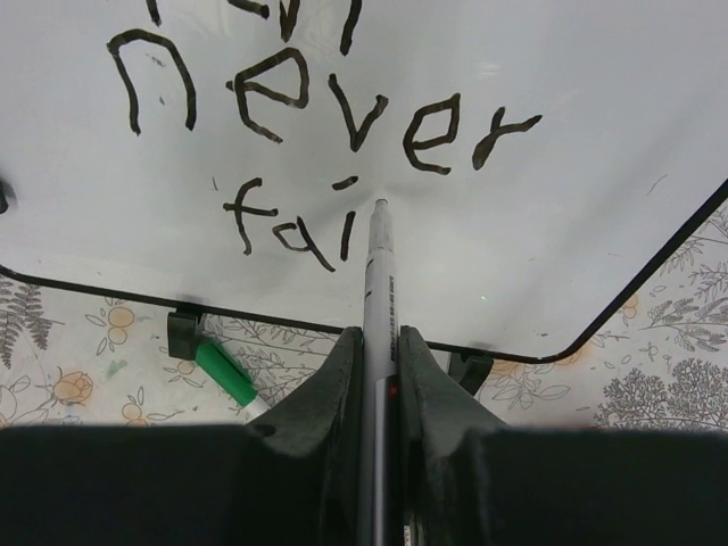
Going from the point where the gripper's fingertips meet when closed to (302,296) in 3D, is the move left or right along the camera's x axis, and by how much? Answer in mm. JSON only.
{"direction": "left", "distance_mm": 35}

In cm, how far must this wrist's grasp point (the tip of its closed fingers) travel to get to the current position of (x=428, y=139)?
7.2

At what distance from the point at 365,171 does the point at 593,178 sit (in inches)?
3.31

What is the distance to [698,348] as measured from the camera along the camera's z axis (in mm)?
308

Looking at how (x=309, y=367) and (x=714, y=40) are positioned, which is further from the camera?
(x=309, y=367)

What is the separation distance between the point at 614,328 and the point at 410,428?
10.58 inches

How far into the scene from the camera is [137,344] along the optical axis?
0.266 metres

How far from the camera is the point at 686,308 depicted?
307mm

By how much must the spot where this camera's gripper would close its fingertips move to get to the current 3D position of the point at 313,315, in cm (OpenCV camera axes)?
(-3.1, 0.2, 10.2)

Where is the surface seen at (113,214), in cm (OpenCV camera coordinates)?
(-10.3, -2.4, 20.5)

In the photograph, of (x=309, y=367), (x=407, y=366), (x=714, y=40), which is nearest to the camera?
(x=407, y=366)

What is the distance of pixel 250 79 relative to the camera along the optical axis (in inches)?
6.20

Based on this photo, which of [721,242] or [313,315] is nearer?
[313,315]

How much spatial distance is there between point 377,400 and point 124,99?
5.18 inches

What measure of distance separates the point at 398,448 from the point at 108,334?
21.9cm

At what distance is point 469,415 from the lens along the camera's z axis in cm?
8.0

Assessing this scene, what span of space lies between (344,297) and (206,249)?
0.217ft

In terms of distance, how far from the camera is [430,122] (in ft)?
0.541

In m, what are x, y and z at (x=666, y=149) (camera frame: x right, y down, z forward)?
(0.106, -0.043, 0.167)

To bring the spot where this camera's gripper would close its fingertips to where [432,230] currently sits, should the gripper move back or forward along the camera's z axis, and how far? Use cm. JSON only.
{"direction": "forward", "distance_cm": 5.3}

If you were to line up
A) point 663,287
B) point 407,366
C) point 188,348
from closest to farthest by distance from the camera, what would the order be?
point 407,366 → point 188,348 → point 663,287

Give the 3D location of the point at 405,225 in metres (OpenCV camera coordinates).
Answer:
(0.017, -0.019, 0.201)

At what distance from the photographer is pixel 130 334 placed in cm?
26.6

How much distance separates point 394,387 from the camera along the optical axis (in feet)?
0.374

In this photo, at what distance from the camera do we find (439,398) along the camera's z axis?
0.089 m

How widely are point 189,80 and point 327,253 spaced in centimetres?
8.7

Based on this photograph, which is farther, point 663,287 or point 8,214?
point 663,287
